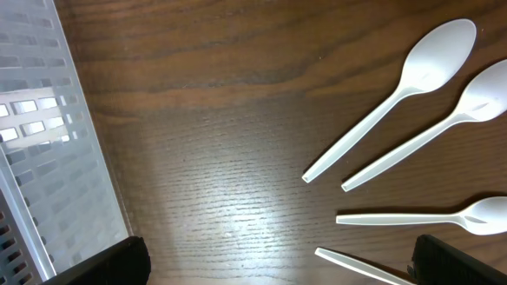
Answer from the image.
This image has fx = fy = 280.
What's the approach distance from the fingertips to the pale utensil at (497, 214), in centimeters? I'd say 12.6 centimeters.
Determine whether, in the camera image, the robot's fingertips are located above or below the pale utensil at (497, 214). The robot's fingertips appear below the pale utensil at (497, 214) in the camera image.
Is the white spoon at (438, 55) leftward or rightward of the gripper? For the white spoon at (438, 55), it's right.
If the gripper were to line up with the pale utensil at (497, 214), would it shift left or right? Right, judging by the image.
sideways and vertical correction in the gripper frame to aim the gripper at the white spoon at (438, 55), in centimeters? Go 11.7 centimeters right and 5.3 centimeters up.
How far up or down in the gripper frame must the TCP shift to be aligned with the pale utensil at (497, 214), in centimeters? Shift 7.4 centimeters down.
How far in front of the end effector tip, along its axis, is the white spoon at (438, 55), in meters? 0.143 meters in the pointing direction.
